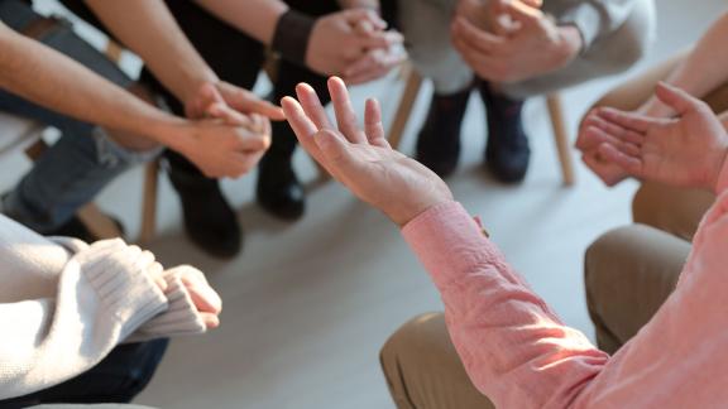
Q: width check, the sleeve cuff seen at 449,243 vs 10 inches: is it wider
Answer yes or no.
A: no
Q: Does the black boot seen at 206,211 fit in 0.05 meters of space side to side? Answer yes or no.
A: no
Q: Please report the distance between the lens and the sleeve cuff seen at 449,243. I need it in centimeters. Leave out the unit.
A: 147.2
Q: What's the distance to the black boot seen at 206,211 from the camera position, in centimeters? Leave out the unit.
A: 228.0
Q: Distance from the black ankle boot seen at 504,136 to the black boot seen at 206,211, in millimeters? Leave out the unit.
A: 622
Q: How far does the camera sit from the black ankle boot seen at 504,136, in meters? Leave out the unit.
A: 2.441
